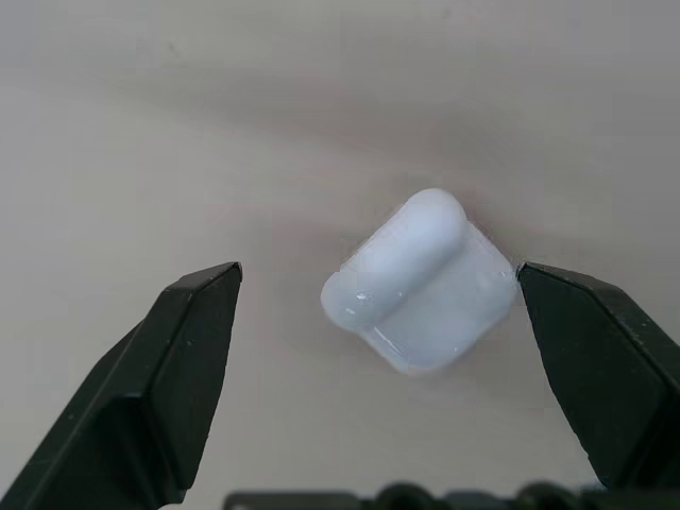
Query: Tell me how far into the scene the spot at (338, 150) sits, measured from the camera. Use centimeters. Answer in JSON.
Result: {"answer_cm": 12.1}
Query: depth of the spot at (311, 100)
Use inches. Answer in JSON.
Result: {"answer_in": 4.7}
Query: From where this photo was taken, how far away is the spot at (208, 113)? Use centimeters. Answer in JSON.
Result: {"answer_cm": 12.3}
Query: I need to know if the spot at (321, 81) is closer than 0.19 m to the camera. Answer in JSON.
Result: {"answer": true}
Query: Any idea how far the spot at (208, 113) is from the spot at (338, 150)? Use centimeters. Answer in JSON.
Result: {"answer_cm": 4.0}
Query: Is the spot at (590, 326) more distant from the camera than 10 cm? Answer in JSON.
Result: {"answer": false}
